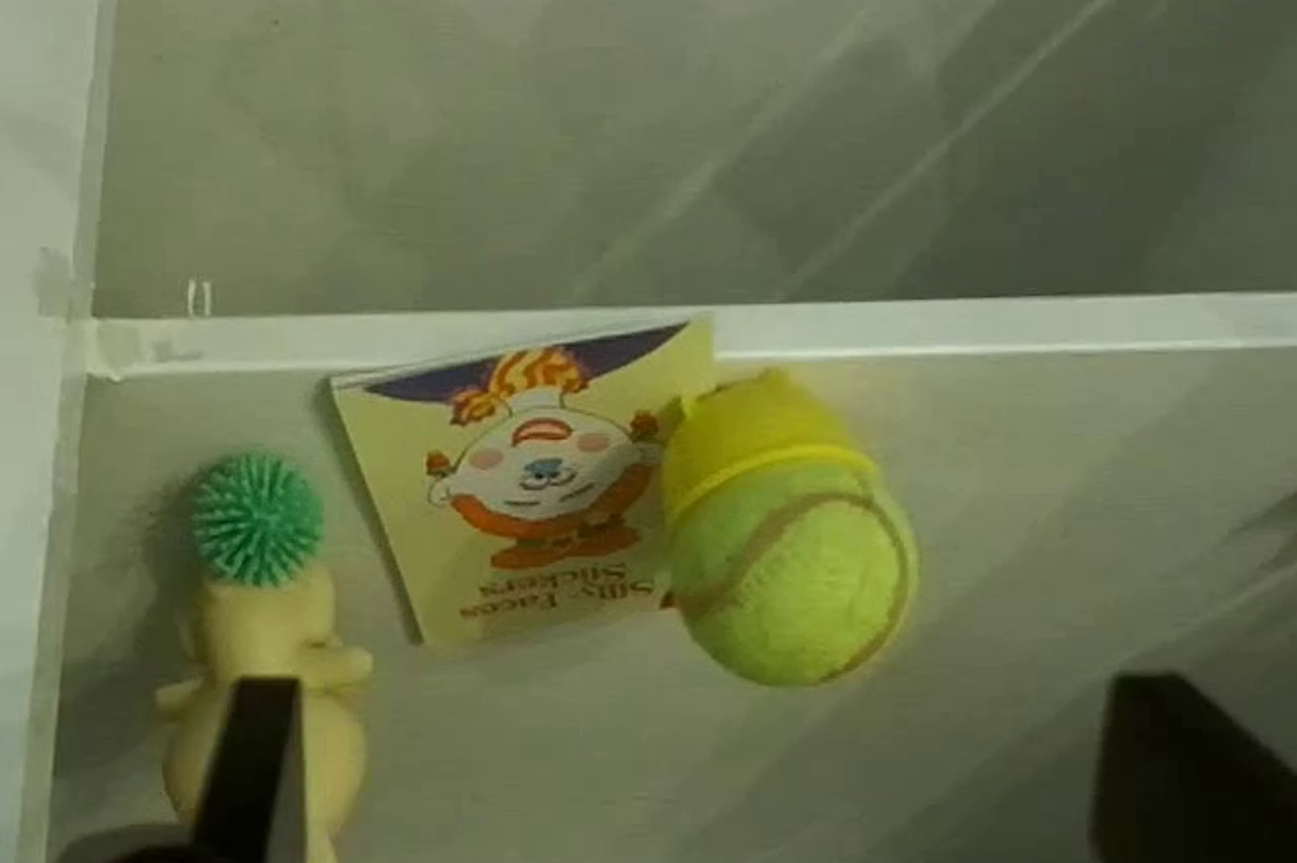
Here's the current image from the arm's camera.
- Any idea how wide the tennis ball is, in cm?
- 6.0 cm
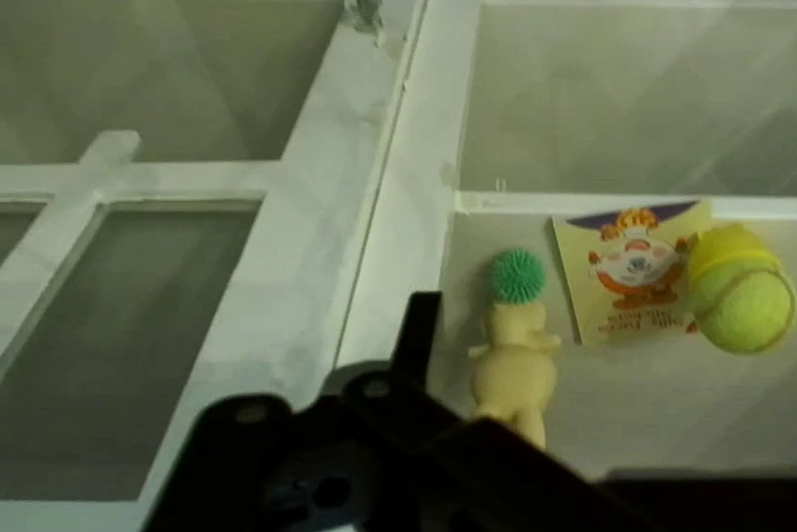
- Any idea how wide the small yellow cup is, in cm?
- 6.3 cm
